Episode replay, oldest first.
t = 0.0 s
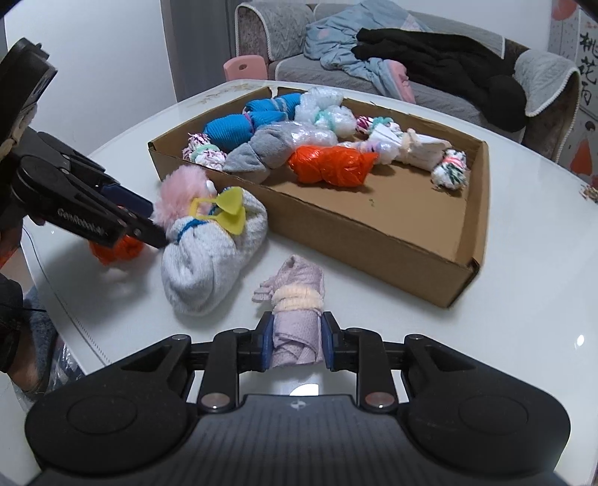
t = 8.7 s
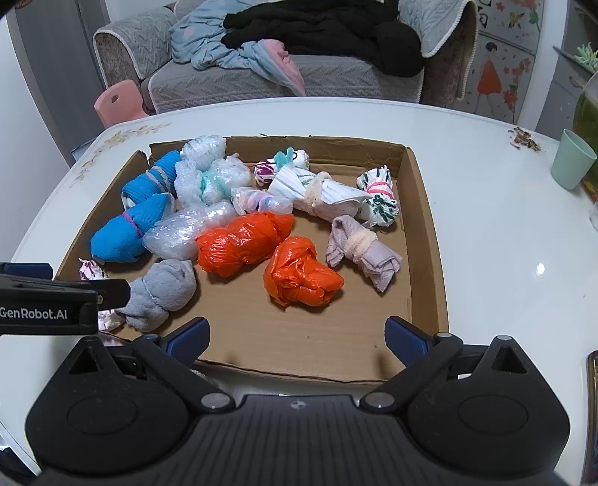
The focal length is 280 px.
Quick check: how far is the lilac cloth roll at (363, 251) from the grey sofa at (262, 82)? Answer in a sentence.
A straight line from the lilac cloth roll at (363, 251) to the grey sofa at (262, 82) would be 993 millimeters long.
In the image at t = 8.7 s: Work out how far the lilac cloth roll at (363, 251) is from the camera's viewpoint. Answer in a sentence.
The photo places the lilac cloth roll at (363, 251) at a depth of 203 millimeters.
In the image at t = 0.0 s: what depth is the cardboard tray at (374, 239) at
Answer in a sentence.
The cardboard tray at (374, 239) lies at roughly 163 millimeters from the camera.
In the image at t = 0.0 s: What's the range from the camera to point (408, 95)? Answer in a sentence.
Relative to the camera, point (408, 95) sits at a depth of 879 millimeters.
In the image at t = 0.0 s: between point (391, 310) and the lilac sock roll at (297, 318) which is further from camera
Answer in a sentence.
Of point (391, 310) and the lilac sock roll at (297, 318), the camera is farther from point (391, 310).
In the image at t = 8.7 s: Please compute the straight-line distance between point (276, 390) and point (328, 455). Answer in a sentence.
Measured in 3D, the distance from point (276, 390) to point (328, 455) is 151 millimeters.
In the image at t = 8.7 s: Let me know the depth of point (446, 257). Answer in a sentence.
From where the picture was taken, point (446, 257) is about 231 millimeters away.
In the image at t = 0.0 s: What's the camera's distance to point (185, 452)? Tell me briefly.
The range from the camera to point (185, 452) is 38 millimeters.
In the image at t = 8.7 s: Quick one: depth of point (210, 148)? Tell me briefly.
The z-distance from the camera to point (210, 148) is 252 millimeters.
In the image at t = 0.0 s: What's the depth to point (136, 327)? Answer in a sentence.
From where the picture was taken, point (136, 327) is about 168 millimeters away.
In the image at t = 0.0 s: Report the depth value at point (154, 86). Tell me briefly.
The distance from the camera to point (154, 86) is 1094 millimeters.
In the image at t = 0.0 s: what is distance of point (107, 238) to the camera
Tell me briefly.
The distance between the lens and point (107, 238) is 146 millimeters.
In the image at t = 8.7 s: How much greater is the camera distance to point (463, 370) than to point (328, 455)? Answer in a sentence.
Behind point (328, 455), at a greater camera distance, sits point (463, 370), by 37 millimeters.
